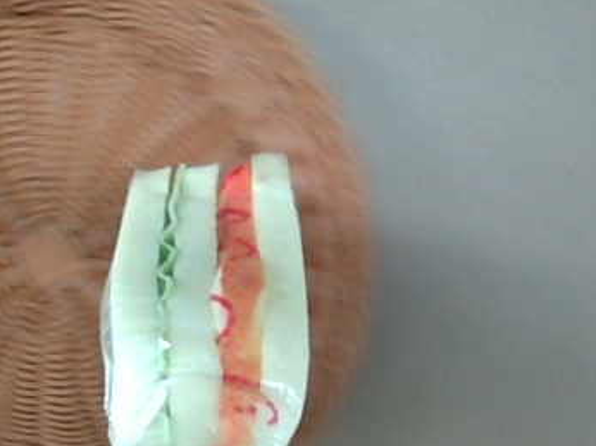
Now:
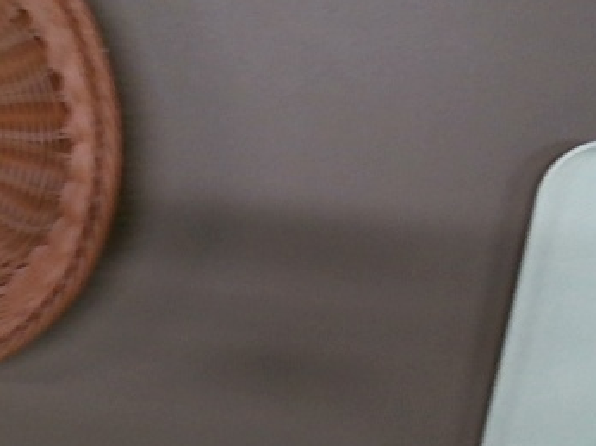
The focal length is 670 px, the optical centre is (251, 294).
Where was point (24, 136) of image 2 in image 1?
hidden
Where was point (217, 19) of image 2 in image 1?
[473, 181]
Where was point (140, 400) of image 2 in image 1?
out of view
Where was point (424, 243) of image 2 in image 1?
out of view
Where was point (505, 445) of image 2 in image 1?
out of view
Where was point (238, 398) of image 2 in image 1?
out of view
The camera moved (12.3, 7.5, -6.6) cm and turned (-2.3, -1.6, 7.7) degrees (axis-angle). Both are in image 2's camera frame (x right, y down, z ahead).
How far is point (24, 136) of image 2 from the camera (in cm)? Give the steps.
Match in image 1: hidden, so can't triangulate
Estimated depth ≈ 38.9 cm
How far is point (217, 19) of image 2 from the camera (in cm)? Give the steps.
Match in image 1: (473, 181)
Lens distortion: small
Without the rotation = (473, 181) rotated by (2.3, 1.6, -7.7) degrees = (477, 121)
Shift in x = 477 - 217 = 260 px
Pixels from centre = 477 - 251 = 226 px
Depth = (focal length * move right - pixels from centre * move ahead) / shift = (670 * 12.3 - 226 * (-6.6)) / 260 = (8241 - (-1491.6)) / 260 = 9732.6 / 260 = 37.4 cm
